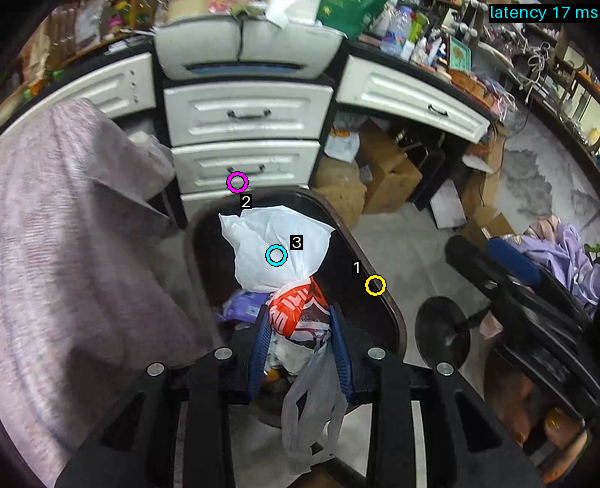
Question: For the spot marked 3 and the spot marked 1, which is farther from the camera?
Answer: spot marked 1

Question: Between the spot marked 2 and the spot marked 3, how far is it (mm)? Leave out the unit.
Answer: 625

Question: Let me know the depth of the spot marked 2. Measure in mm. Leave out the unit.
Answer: 687

